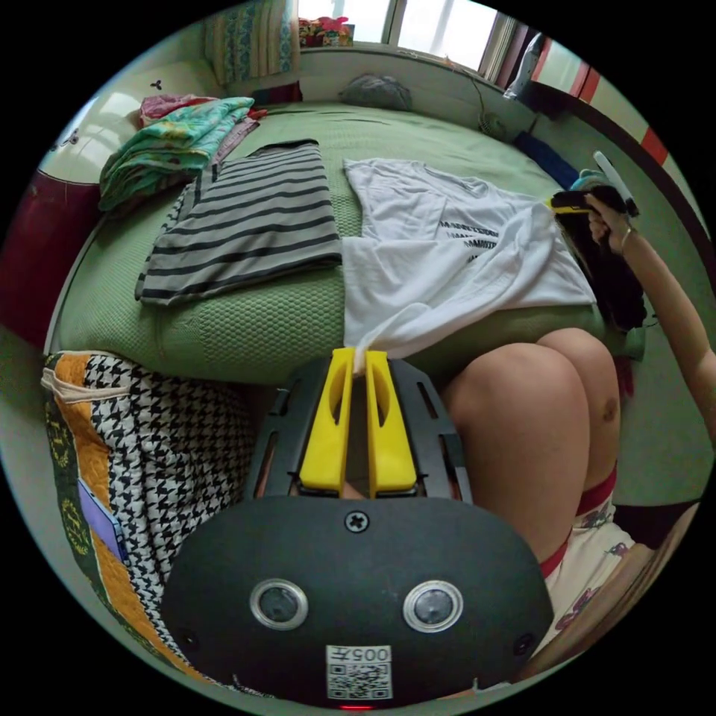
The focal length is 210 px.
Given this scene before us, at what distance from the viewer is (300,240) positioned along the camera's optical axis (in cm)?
24.9

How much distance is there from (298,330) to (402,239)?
19.8cm

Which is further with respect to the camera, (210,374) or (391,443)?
(210,374)

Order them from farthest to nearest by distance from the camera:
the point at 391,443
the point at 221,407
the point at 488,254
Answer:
1. the point at 221,407
2. the point at 488,254
3. the point at 391,443

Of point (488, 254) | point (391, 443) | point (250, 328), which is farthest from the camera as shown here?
point (488, 254)

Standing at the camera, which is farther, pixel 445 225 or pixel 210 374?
pixel 445 225

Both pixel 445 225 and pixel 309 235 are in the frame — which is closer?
pixel 309 235

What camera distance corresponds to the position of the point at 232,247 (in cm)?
22.8

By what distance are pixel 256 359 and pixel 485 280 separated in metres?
0.337

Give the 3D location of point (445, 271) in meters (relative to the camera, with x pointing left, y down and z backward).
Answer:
(-0.121, -0.130, -0.267)

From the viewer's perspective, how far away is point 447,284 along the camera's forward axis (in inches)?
10.69

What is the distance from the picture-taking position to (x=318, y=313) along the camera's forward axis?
24.4 centimetres

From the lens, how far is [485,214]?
0.318m

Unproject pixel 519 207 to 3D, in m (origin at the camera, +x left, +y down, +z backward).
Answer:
(-0.400, -0.390, -0.342)

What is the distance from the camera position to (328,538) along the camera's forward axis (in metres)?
0.043

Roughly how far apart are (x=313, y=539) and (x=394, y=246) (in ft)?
1.027

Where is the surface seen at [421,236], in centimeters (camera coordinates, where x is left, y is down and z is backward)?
(-9.5, -19.6, -28.2)

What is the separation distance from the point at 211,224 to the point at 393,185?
32.2 cm

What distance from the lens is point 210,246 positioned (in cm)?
22.5

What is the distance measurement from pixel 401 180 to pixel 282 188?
0.228 metres

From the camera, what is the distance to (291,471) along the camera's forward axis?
0.063 m

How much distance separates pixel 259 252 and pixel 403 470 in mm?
293

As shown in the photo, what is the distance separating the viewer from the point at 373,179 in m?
0.300
